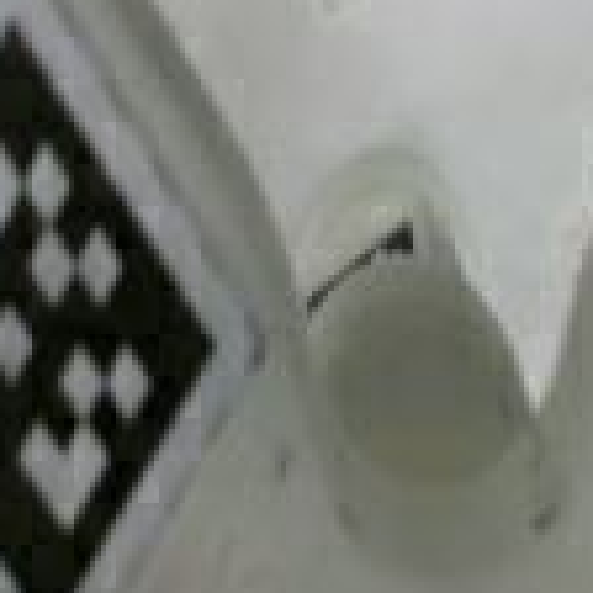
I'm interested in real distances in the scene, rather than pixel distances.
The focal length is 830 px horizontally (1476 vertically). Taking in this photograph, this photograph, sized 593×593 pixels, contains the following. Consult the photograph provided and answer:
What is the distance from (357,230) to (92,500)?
0.337ft

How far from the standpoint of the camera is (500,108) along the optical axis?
17.8 centimetres

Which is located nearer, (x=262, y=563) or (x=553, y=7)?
(x=262, y=563)

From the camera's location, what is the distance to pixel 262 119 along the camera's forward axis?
0.595 ft

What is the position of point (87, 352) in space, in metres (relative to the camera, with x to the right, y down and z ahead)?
(-0.016, 0.002, 0.065)

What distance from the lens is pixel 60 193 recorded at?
62 mm

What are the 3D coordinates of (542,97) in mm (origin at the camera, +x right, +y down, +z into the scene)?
(53, -24, 177)

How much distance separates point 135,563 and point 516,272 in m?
0.132

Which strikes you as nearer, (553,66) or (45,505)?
(45,505)

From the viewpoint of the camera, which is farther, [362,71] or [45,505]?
[362,71]

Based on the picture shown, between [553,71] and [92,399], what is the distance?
13.5 cm

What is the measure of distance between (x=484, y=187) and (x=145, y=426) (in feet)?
0.420

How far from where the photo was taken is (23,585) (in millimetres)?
69

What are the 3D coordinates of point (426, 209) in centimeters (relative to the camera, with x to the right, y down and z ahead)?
(2.6, -1.0, 16.8)

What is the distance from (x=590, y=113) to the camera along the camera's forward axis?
0.177m

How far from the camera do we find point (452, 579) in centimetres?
6.8

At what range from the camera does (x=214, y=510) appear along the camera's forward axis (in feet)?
0.222

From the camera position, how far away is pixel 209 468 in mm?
67

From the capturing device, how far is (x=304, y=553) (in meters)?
0.068
